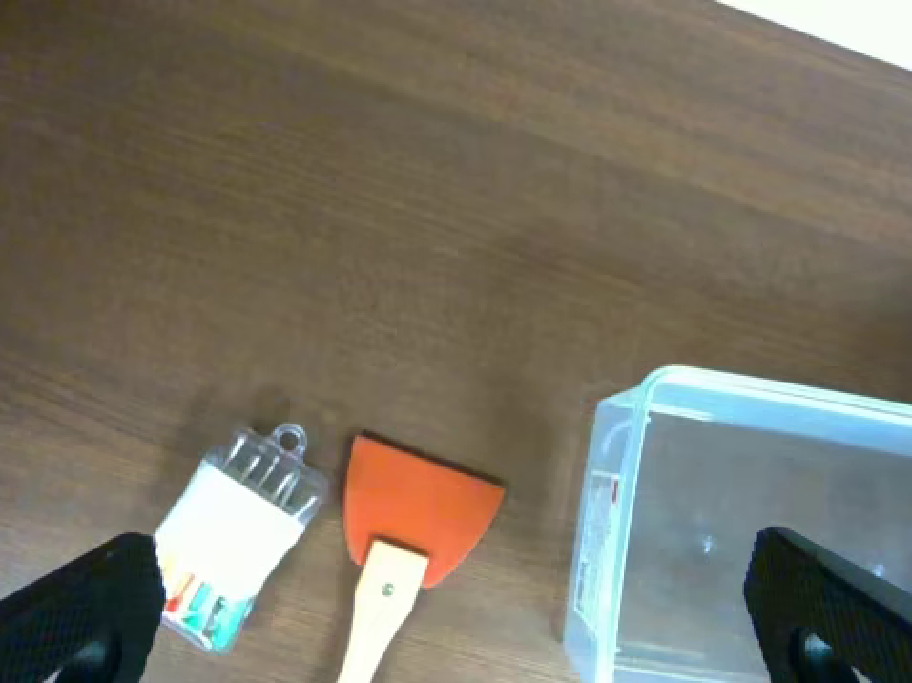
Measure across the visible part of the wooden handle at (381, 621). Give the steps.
Actual size ≈ 2.7 cm
Endpoints: (354, 612), (399, 627)
Size in the image = √((399 − 354)² + (627 − 612)²) = 47 px
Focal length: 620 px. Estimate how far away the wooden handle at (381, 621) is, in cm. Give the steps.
Distance from the camera = focal length × actual size ÷ size in the image = 620 × 2.7 ÷ 47 = 35.6 cm
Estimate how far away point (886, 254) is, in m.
0.443
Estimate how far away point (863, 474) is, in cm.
41.7
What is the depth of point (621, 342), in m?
0.409
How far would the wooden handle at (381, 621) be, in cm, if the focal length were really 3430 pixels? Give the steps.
Distance from the camera = focal length × actual size ÷ size in the image = 3430 × 2.7 ÷ 47 = 197.0 cm
